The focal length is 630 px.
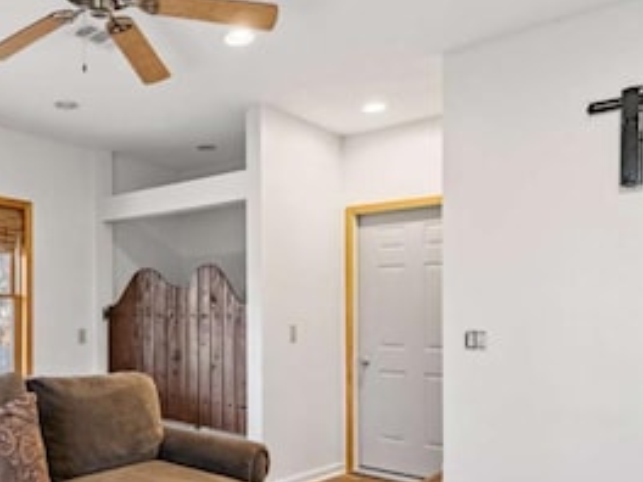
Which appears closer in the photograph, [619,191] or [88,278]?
[619,191]

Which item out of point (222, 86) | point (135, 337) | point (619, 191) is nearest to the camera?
point (619, 191)

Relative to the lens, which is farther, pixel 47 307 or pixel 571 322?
pixel 47 307

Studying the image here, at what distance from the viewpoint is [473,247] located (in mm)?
3833

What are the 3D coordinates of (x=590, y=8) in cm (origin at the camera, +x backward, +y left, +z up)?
(-368, -118, 105)

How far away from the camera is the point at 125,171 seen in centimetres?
588

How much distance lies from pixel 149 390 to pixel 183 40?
189 centimetres

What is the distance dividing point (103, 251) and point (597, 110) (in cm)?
375

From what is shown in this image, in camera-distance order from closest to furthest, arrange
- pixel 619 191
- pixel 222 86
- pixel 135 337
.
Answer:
pixel 619 191 → pixel 222 86 → pixel 135 337

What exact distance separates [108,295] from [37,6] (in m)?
3.06

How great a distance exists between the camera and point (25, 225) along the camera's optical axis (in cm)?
483

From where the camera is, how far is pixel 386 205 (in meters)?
5.28

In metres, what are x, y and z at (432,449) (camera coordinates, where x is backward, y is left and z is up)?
(-5.01, -0.79, -1.60)

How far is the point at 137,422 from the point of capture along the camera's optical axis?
300 cm

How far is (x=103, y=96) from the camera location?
4221 mm

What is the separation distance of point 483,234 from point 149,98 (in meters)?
2.29

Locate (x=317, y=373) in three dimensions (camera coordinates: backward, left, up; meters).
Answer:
(-4.98, 0.06, -1.04)

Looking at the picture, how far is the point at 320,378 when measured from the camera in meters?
5.01

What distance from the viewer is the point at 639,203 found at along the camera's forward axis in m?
3.49

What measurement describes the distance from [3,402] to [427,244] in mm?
3539

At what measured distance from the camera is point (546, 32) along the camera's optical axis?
3792 millimetres

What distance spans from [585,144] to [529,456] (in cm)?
157

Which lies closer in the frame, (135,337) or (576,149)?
(576,149)
